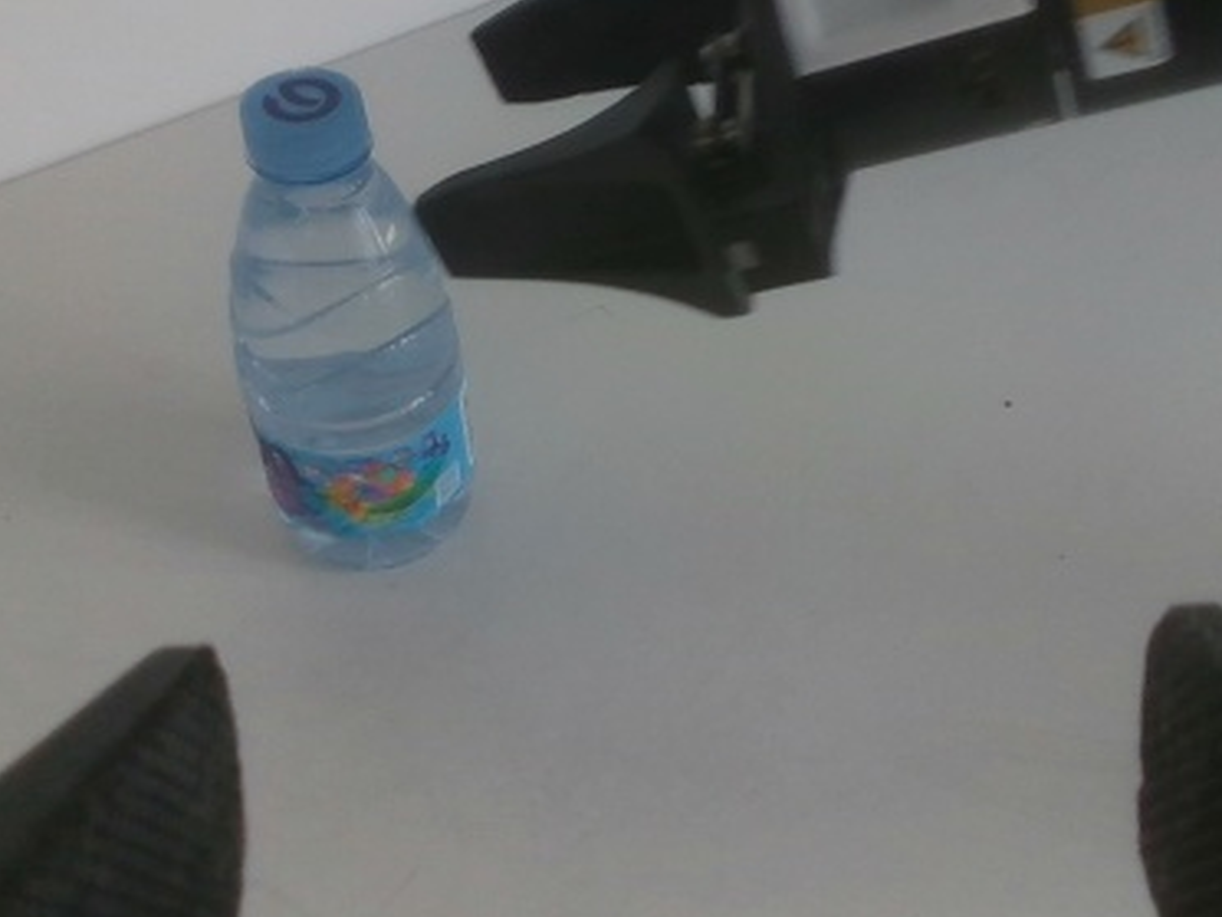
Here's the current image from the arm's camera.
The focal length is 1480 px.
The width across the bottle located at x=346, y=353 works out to 2.5 inches.
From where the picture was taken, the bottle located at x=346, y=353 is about 16.4 inches away.
